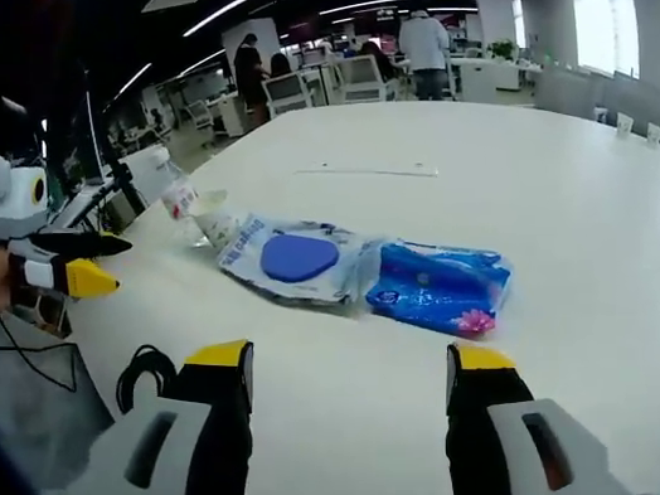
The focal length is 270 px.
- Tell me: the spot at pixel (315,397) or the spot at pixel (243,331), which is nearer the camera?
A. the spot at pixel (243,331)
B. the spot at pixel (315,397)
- B
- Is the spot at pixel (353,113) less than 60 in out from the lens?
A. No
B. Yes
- B
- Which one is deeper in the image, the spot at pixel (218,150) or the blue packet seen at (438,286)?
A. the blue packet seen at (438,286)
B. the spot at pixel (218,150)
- B
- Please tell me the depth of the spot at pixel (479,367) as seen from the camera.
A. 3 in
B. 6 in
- A
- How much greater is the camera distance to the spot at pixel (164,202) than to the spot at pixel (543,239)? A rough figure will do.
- 4 in
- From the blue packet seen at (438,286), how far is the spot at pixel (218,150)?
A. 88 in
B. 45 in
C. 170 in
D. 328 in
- C
